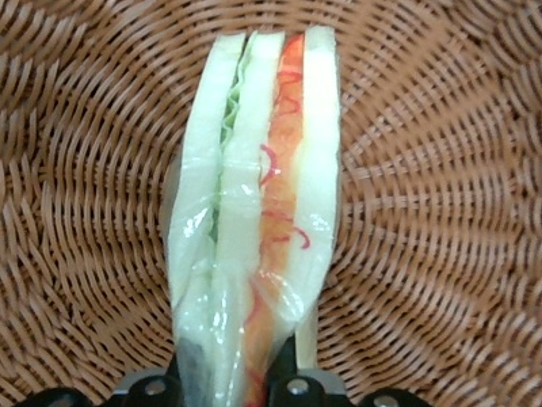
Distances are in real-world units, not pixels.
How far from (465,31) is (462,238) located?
0.088 m

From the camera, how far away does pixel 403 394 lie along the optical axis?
0.113m

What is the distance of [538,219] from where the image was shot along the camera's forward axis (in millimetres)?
223

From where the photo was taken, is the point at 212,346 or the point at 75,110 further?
the point at 75,110

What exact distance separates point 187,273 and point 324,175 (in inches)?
1.92

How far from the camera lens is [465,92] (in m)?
0.217

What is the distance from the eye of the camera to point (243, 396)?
0.430 feet

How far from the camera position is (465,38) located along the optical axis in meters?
0.214

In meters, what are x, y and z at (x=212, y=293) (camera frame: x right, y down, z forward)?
(-0.016, 0.024, 0.141)

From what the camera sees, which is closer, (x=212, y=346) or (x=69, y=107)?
(x=212, y=346)

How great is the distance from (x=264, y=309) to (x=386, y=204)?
10.4 centimetres

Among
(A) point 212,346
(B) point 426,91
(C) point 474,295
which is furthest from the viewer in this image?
(C) point 474,295

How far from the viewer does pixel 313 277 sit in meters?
0.148

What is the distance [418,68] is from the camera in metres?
0.214

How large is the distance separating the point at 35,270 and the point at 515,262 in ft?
0.709

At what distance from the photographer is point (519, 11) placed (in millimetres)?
192

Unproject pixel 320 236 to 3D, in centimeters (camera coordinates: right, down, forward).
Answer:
(1.4, 0.9, 15.1)

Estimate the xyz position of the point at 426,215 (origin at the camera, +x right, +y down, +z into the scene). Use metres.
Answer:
(0.067, 0.005, 0.228)

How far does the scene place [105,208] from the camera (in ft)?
0.784

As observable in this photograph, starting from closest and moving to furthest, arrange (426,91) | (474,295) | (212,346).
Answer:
1. (212,346)
2. (426,91)
3. (474,295)

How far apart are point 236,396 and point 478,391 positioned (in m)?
0.144

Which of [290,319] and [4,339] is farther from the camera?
[4,339]
